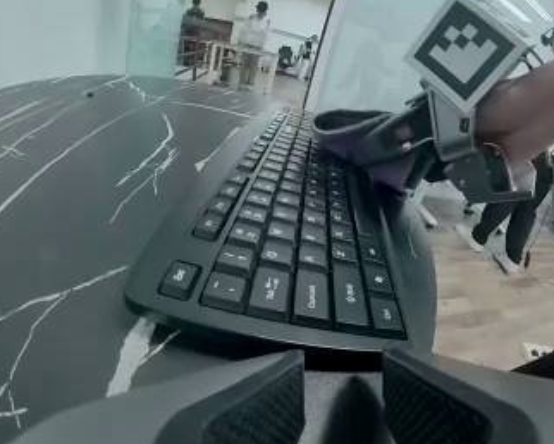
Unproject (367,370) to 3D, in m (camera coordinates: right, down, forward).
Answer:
(0.041, 0.073, 0.109)

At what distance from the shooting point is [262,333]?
0.099m

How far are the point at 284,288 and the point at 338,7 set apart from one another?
201.3 centimetres

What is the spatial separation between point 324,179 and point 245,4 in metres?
4.892

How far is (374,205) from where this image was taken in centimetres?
20.8

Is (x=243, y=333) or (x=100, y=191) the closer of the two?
(x=243, y=333)

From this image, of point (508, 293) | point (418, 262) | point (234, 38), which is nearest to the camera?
point (418, 262)

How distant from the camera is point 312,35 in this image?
393.7 centimetres

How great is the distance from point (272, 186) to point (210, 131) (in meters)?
0.184

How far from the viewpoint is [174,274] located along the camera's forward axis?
0.109 m

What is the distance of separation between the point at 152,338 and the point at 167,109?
0.367 metres

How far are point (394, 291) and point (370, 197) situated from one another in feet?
0.371

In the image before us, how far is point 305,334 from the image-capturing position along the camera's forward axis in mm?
101

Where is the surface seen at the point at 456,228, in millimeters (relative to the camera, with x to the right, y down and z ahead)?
(1606, 48, 1972)

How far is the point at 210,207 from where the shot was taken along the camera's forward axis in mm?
153

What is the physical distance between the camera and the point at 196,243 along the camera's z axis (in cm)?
12.8

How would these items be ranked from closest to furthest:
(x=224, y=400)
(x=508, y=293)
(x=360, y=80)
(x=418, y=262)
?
(x=224, y=400) < (x=418, y=262) < (x=508, y=293) < (x=360, y=80)

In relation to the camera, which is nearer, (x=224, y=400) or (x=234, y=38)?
(x=224, y=400)

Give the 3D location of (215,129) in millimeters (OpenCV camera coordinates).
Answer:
(-82, -119, 336)

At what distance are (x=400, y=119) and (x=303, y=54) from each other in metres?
4.840

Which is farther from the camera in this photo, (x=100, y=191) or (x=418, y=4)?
(x=418, y=4)

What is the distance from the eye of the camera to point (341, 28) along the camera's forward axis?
153.4 centimetres

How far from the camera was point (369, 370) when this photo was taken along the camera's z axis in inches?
4.29
